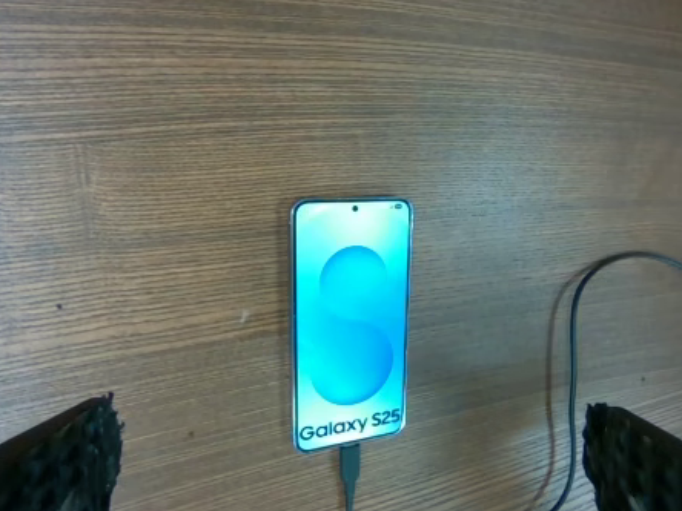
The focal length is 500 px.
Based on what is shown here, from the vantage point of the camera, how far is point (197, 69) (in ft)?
0.78

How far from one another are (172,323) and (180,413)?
0.05m

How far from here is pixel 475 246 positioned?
0.32 m

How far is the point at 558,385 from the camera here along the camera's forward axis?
367 millimetres

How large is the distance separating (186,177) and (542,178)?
225 mm

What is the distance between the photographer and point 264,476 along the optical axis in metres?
0.29

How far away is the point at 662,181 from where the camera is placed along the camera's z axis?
36.9 cm

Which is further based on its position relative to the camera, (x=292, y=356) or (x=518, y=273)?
(x=518, y=273)

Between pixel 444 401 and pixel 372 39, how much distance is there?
0.23m

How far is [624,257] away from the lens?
36.8 centimetres

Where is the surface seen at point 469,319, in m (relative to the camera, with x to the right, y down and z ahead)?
(0.084, 0.042, 0.324)

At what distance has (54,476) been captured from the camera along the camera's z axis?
0.257ft

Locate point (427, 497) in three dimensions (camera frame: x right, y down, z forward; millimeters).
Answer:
(60, 167, 340)

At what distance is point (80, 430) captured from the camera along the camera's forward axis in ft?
0.28

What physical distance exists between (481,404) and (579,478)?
138mm

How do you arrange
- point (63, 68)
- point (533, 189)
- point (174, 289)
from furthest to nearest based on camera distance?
point (533, 189) > point (174, 289) > point (63, 68)

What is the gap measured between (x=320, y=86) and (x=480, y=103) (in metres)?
0.10

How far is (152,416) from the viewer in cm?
26.0

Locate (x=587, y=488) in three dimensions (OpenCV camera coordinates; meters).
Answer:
(0.205, 0.194, 0.403)

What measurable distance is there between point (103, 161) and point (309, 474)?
0.21 metres

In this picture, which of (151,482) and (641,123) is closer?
(151,482)

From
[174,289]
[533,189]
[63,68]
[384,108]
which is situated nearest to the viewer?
[63,68]

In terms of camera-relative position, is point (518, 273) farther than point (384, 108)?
Yes
